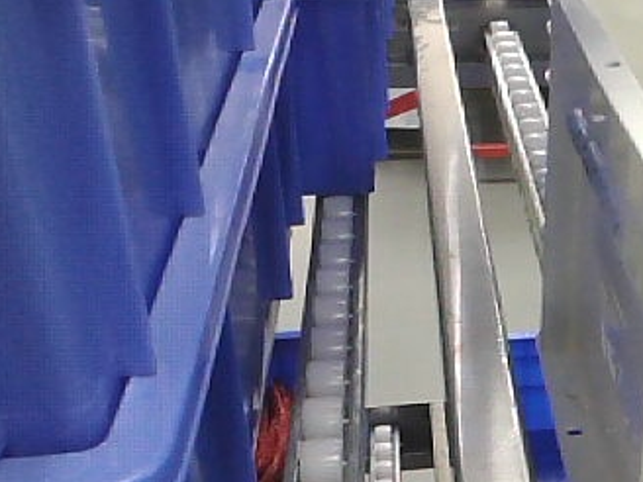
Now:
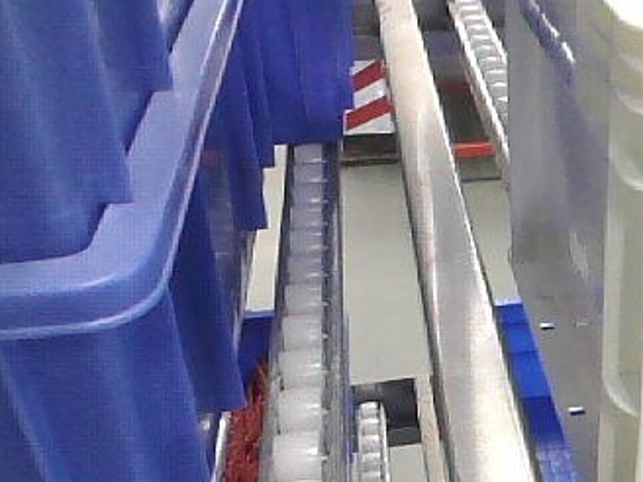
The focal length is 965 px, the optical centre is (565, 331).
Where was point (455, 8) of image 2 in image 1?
[492, 42]
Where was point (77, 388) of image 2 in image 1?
out of view
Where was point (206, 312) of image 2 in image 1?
[227, 428]
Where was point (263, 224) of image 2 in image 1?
[288, 293]
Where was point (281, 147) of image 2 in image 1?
[310, 197]
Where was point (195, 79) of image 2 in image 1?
[228, 198]
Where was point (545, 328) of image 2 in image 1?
[572, 432]
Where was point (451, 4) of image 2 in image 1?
[488, 37]
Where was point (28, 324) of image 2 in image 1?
out of view
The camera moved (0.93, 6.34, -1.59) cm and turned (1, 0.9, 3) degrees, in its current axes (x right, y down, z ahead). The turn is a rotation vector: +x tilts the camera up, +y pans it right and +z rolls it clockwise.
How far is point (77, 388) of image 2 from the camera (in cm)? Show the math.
Same point in image 1: out of view, so can't triangulate
Depth ≈ 28.6 cm
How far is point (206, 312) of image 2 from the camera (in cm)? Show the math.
Same point in image 1: (227, 428)
Lens distortion: small
With the camera's turn undone = (227, 428) rotated by (-1, -0.9, -3) degrees = (215, 464)
Shift in y = 464 − 312 = 152 px
Pixels from centre = 464 − 331 = 133 px
Depth = (focal length × move down − pixels from centre × move ahead) ÷ shift = (965 × 6.34 − 133 × (-1.59)) ÷ 152 = (6118.1 − (-211.47)) ÷ 152 = 6329.57 ÷ 152 = 41.6 cm
